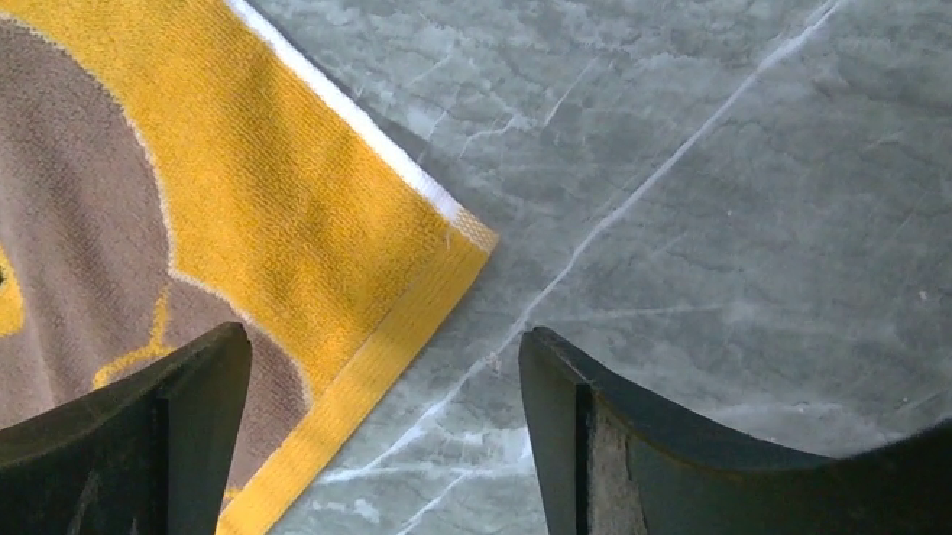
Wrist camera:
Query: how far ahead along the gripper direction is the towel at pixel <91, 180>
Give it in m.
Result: 0.061
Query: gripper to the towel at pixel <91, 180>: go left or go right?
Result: left
